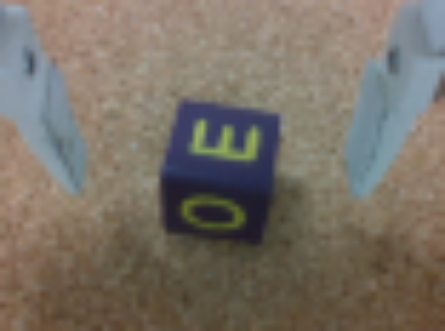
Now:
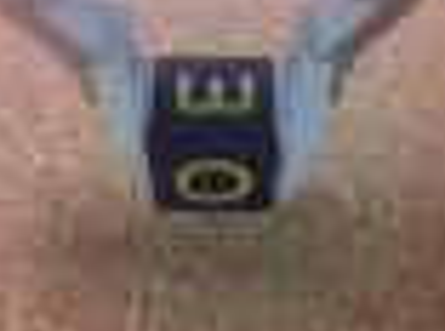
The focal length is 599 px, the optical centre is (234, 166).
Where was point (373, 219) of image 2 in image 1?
[390, 266]
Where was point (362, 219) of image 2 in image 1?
[378, 263]
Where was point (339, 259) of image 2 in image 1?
[335, 293]
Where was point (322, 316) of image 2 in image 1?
out of view
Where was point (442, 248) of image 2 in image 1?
out of view
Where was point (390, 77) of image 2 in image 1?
out of view
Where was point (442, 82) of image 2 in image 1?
out of view
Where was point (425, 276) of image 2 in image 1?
out of view
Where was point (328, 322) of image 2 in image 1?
out of view
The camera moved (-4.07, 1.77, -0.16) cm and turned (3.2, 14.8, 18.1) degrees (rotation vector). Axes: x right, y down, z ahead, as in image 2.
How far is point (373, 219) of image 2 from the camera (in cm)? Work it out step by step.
Match in image 1: (390, 266)
Lens distortion: small
With the camera's turn undone = (390, 266) rotated by (-3.2, -14.8, -18.1) degrees = (263, 268)
Disparity in x = 263 - 373 = -110 px
Pixels from centre = 263 - 234 = 29 px
Depth = (focal length × move right - pixels from centre × move ahead) / disparity = (599 × (-4.07) - 29 × (-0.16)) / (-110) = (-2437.93 - (-4.64)) / (-110) = -2433.29 / (-110) = 22.1 cm
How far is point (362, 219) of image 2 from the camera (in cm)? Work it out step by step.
Match in image 1: (378, 263)
Lens distortion: small
With the camera's turn undone = (378, 263) rotated by (-3.2, -14.8, -18.1) degrees = (251, 269)
Disparity in x = 251 - 362 = -111 px
Pixels from centre = 251 - 234 = 17 px
Depth = (focal length × move right - pixels from centre × move ahead) / disparity = (599 × (-4.07) - 17 × (-0.16)) / (-111) = (-2437.93 - (-2.72)) / (-111) = -2435.21 / (-111) = 21.9 cm
